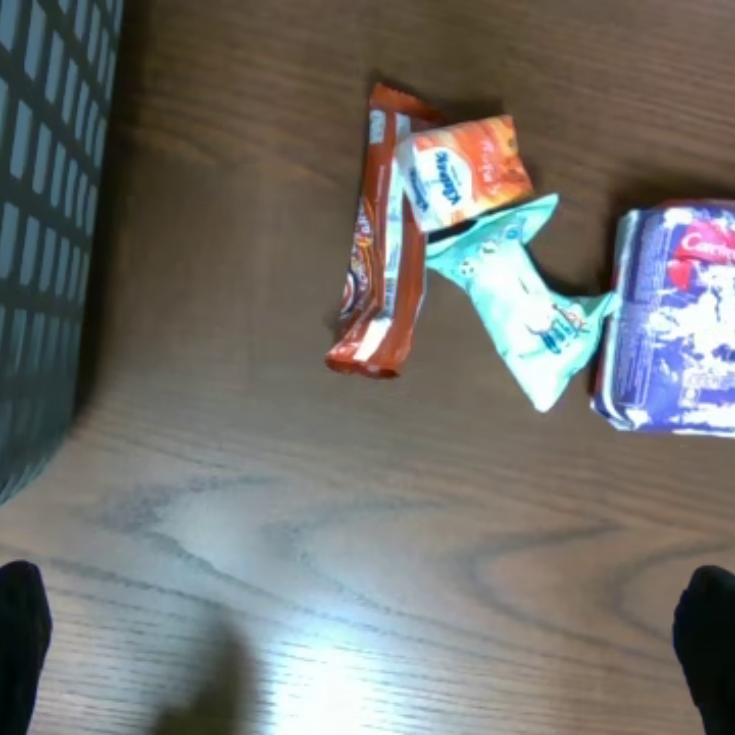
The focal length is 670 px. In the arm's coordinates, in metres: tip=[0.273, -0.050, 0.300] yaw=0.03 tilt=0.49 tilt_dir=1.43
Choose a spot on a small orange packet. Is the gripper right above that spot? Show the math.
Small orange packet: pixel (460, 162)
Where the gripper would land: (308, 436)
Offset right in the image ≈ 0.080 m
Offset up in the image ≈ 0.155 m
Image right, in the arm's axes = (cos(yaw), sin(yaw)) = (cos(0.03), sin(0.03)) = (1.000, 0.030)
Image up, in the arm's axes = (-sin(yaw), cos(yaw)) = (-0.030, 1.000)
Move = offset right × image right + offset up × image up = 0.080 × (1.000, 0.030) + 0.155 × (-0.030, 1.000) = (0.075, 0.157) m
New position = tip + move = (0.273, -0.050) + (0.075, 0.157) = (0.348, 0.107) m
Distance to move = √(0.075² + 0.157²) = 0.174 m
Lined up (within 0.02 m)? 0.174 ≥ 0.02, so no
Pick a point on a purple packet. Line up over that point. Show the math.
Purple packet: pixel (713, 374)
Where the gripper would land: (308, 436)
Offset right in the image ≈ 0.220 m
Offset up in the image ≈ 0.039 m
Image right, in the arm's axes = (cos(yaw), sin(yaw)) = (cos(0.03), sin(0.03)) = (1.000, 0.030)
Image up, in the arm's axes = (-sin(yaw), cos(yaw)) = (-0.030, 1.000)
Move = offset right × image right + offset up × image up = 0.220 × (1.000, 0.030) + 0.039 × (-0.030, 1.000) = (0.219, 0.046) m
New position = tip + move = (0.273, -0.050) + (0.219, 0.046) = (0.492, -0.004) m
Distance to move = √(0.219² + 0.046²) = 0.224 m
Lined up before the move (within 0.02 m)? 0.224 ≥ 0.02, so no
